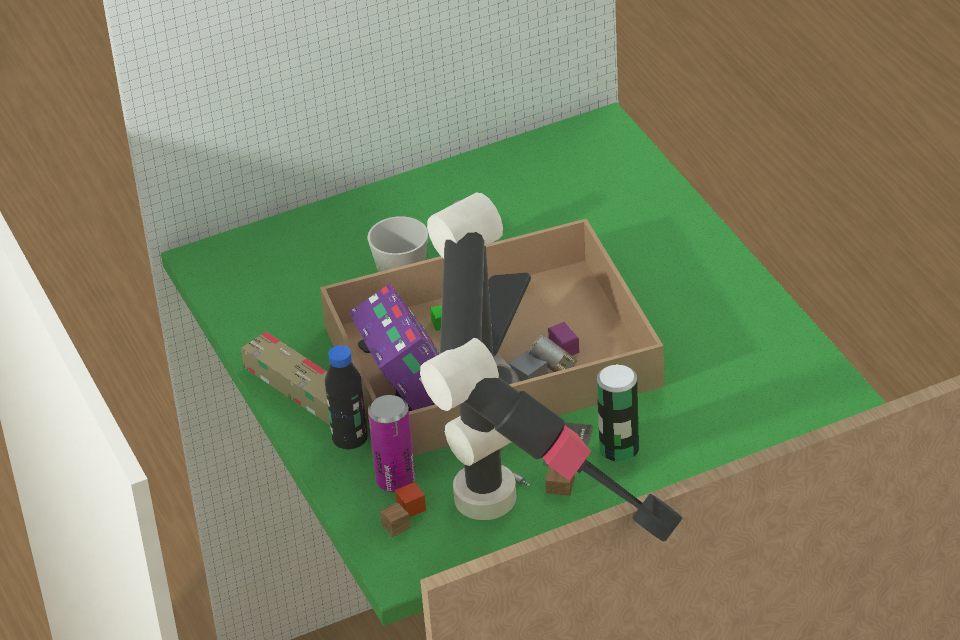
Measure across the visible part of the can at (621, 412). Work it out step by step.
Real span ≈ 5.1 cm
Edges: (598, 413), (637, 412)
Span in pixels = sqrt((637 - 598)^2 + (413 - 412)^2) = 39 px
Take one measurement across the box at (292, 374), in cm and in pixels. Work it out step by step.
Real span ≈ 5.8 cm
Edges: (281, 392), (304, 357)
Span in pixels = sqrt((304 - 281)^2 + (392 - 357)^2) = 42 px
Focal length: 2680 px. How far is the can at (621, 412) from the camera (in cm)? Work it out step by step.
Distance = focal length * real span / span in pixels = 2680 * 5.1 / 39 = 350.5 cm
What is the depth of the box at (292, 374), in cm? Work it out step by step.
Distance = focal length * real span / span in pixels = 2680 * 5.8 / 42 = 370.1 cm
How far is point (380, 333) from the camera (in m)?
3.603
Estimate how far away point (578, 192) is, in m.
4.021
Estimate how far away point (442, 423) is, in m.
3.589
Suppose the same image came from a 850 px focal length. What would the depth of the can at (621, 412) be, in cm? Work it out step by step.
Distance = focal length * real span / span in pixels = 850 * 5.1 / 39 = 111.2 cm
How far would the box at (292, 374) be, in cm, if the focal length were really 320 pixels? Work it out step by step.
Distance = focal length * real span / span in pixels = 320 * 5.8 / 42 = 44.2 cm
